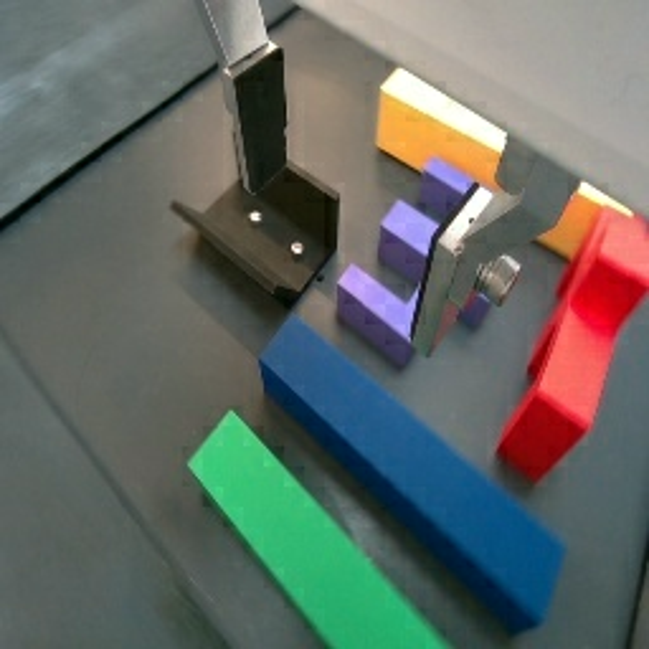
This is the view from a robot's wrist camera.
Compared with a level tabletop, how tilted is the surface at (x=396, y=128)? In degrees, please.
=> 88
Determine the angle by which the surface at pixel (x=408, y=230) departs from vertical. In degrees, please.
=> 89
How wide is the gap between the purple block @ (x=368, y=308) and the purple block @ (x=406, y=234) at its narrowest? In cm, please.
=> 3.9
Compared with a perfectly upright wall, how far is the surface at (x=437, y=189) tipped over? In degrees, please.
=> 0
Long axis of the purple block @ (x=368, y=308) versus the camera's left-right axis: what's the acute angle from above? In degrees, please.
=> 32
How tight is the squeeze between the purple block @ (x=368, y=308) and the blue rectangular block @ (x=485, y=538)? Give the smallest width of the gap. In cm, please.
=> 4.0
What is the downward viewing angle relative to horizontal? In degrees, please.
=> 54
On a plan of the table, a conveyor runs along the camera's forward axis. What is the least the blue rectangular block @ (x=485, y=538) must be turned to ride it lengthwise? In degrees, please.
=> 54
